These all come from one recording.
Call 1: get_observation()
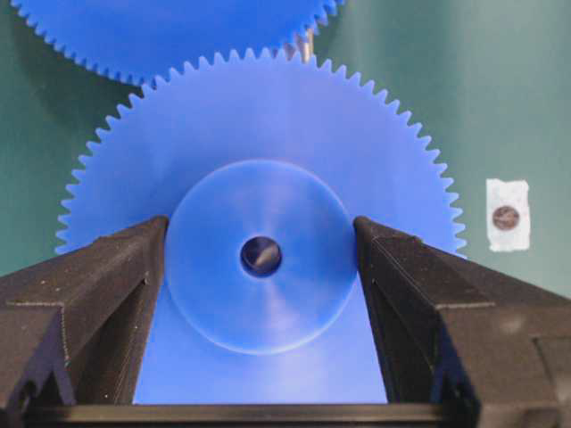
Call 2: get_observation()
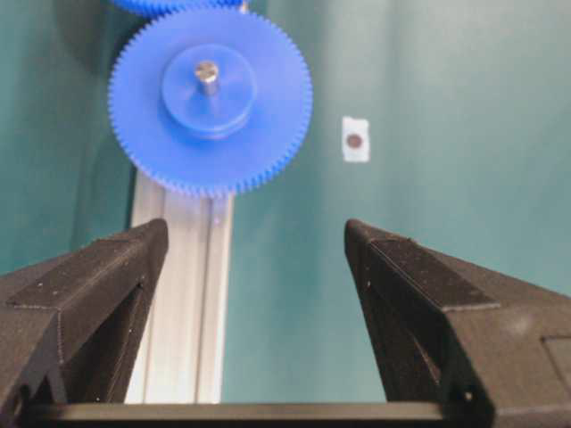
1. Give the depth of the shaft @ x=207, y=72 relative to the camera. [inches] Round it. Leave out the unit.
12
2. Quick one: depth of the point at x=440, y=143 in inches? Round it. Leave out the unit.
15
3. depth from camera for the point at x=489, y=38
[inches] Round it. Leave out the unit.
16
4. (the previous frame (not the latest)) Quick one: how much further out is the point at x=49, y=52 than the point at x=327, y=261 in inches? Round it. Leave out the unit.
4
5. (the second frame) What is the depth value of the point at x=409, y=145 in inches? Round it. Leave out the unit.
15
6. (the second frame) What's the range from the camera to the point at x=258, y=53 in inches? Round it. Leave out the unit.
13
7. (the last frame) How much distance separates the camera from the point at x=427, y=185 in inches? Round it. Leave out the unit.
15
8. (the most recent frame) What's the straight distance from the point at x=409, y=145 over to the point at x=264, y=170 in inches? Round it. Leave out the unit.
5
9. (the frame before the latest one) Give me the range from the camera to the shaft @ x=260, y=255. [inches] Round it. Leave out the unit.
6
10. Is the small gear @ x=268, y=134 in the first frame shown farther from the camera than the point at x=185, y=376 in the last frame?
no
